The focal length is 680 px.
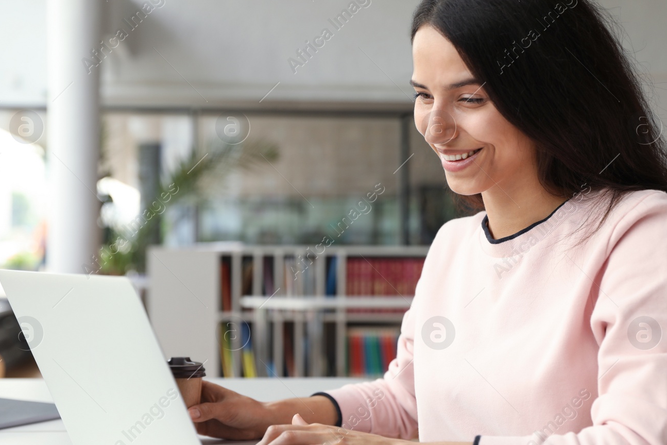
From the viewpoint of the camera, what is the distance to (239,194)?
18.6 ft

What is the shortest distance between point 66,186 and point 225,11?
1556 mm

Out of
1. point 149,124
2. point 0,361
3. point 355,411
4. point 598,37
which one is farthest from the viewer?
point 149,124

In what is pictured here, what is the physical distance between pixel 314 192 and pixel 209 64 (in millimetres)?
2194

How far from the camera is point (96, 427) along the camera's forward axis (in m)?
0.92

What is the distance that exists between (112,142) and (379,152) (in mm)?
2223

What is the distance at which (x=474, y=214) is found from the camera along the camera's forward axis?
1431 mm

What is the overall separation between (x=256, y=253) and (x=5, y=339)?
296cm

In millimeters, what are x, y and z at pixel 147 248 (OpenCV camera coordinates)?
(-1317, 185, 4819)

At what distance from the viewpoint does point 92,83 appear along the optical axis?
13.0ft

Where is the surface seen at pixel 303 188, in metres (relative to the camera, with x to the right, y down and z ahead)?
(-0.28, -0.32, 6.42)

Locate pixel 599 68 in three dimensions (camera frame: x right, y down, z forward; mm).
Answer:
(403, -233, 1031)

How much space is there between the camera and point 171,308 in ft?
12.9

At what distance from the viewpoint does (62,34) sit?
153 inches

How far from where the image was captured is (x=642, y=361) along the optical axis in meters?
0.80

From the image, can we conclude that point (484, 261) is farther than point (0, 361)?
No

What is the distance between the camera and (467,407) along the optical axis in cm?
103

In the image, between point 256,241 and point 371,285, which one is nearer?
point 371,285

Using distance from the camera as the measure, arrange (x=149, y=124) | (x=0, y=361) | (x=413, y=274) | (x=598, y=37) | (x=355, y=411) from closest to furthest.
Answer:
(x=598, y=37)
(x=355, y=411)
(x=0, y=361)
(x=413, y=274)
(x=149, y=124)

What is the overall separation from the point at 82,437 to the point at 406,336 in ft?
1.95

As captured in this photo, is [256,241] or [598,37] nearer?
[598,37]

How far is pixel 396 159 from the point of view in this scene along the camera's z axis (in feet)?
19.2

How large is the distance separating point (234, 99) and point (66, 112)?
1117mm
